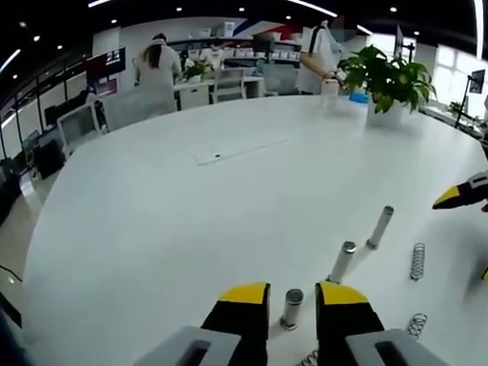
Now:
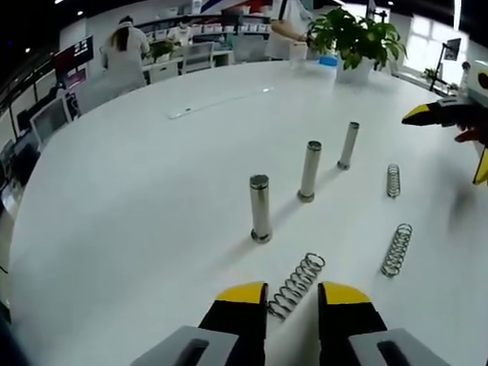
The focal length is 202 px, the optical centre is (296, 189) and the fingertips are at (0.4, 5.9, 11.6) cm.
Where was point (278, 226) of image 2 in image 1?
[305, 312]
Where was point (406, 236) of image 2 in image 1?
[420, 325]
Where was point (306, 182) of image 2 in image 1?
[336, 275]
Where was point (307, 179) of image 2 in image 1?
[337, 273]
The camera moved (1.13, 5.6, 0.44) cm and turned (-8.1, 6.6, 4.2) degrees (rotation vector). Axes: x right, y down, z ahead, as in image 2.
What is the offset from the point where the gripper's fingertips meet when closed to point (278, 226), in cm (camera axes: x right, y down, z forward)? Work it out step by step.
Match in image 1: (305, 312)
Lens distortion: too large to triangulate
Depth ≈ 16.6 cm
Right of the camera = (x - centre x) × depth / focal length = (278 - 296) × 16.6 / 202 = -1.5 cm
Down from the camera = (y - centre y) × depth / focal length = (226 - 189) × 16.6 / 202 = 3.0 cm
Offset = (right, down, depth) - fingertips = (-1.5, 3.0, 16.6) - (0.4, 5.9, 11.6) = (-1.9, -2.9, 5.0) cm
Between the fingers? no
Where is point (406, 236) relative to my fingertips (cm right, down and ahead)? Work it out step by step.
Match in image 1: (420, 325)
Lens distortion: too large to triangulate
Depth ≈ 16.4 cm
Right of the camera ≈ 10.2 cm
Down from the camera ≈ 4.4 cm
Offset = (right, down, depth) - fingertips = (10.2, 4.4, 16.4) - (0.4, 5.9, 11.6) = (9.8, -1.5, 4.8) cm
Between the fingers? no
